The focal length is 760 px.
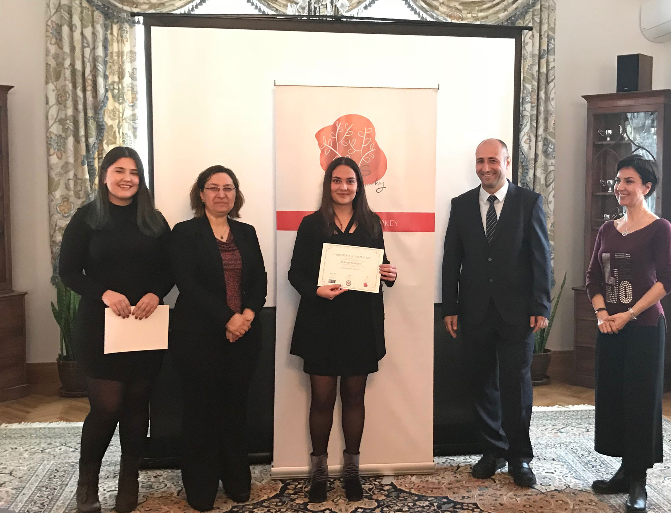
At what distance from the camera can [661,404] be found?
323cm

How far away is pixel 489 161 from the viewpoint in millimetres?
3490

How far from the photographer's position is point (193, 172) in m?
3.69

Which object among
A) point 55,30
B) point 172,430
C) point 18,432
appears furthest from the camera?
point 55,30

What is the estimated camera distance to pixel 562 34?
581 cm

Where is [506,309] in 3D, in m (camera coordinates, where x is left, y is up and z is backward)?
(-0.78, -0.24, -3.45)

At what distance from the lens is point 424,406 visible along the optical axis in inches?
145

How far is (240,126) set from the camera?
3679 millimetres

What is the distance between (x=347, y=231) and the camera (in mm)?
3399

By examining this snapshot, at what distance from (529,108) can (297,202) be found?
8.90ft

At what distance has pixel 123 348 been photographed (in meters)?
3.15

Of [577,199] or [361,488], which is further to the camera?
[577,199]

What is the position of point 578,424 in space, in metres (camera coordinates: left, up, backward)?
(-1.48, -1.02, -4.57)

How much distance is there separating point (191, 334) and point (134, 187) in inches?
25.8

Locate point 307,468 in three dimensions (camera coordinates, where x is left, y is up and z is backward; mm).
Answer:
(133, -1020, -3657)

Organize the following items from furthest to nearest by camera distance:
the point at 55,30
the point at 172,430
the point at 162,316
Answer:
the point at 55,30, the point at 172,430, the point at 162,316

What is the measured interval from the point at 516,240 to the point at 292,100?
1.23 m

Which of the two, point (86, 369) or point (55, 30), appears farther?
point (55, 30)

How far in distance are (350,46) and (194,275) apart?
139 centimetres

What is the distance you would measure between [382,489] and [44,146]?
3563mm

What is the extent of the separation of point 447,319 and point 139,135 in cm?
293

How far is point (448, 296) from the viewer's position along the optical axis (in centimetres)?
366

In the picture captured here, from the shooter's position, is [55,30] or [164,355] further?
[55,30]
